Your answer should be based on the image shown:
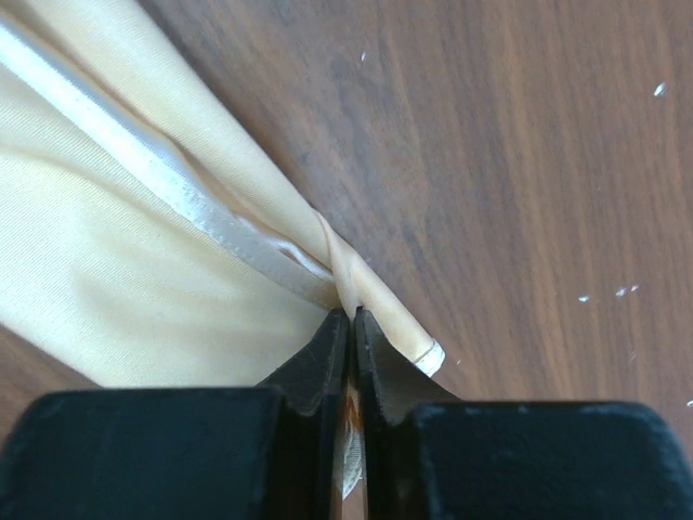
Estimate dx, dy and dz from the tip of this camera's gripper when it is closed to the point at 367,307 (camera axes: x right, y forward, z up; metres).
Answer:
(0.006, 0.000, 0.004)

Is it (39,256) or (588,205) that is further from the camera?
(588,205)

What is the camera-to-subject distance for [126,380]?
136mm

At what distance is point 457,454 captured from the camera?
3.2 centimetres

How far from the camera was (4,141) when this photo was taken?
4.22 inches

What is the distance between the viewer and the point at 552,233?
16.8 cm

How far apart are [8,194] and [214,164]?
54mm

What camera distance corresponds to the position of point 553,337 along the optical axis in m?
0.186

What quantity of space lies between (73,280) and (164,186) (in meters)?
0.040

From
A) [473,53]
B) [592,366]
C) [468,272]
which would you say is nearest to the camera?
[473,53]

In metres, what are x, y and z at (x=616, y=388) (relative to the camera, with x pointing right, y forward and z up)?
(0.129, 0.207, -0.060)

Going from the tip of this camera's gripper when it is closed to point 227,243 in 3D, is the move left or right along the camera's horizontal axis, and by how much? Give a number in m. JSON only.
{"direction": "left", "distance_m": 0.036}

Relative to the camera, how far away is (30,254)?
117mm

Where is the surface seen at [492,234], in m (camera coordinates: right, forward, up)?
(0.052, 0.162, 0.012)

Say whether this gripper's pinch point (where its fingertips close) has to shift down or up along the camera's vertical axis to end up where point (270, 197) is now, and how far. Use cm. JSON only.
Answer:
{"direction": "up", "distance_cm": 3.9}

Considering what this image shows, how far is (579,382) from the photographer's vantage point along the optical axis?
200 mm

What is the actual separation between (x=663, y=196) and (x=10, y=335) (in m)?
0.246

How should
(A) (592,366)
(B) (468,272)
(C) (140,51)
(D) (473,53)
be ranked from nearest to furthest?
(C) (140,51), (D) (473,53), (B) (468,272), (A) (592,366)

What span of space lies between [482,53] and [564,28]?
0.031 m

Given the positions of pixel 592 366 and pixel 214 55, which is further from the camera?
pixel 592 366

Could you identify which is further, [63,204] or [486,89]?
[486,89]

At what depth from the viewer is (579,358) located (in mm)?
194

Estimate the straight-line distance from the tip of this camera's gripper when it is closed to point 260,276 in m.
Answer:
0.035

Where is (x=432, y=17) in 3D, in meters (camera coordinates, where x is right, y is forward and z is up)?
(0.024, 0.131, 0.077)

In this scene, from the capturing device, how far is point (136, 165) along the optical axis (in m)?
0.110

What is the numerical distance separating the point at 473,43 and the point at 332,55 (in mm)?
47

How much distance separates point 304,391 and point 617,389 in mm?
193
